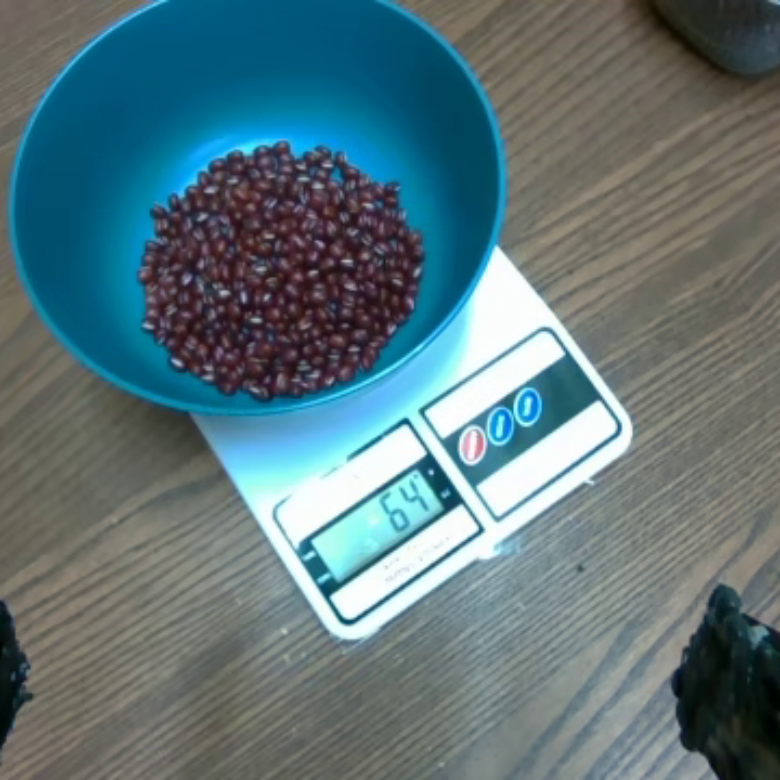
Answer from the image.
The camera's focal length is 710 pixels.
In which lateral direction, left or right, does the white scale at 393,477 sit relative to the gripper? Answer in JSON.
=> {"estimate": "right"}
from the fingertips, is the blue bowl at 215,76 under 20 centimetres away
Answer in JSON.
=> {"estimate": false}
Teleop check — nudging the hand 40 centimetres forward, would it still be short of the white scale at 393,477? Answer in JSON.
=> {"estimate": false}
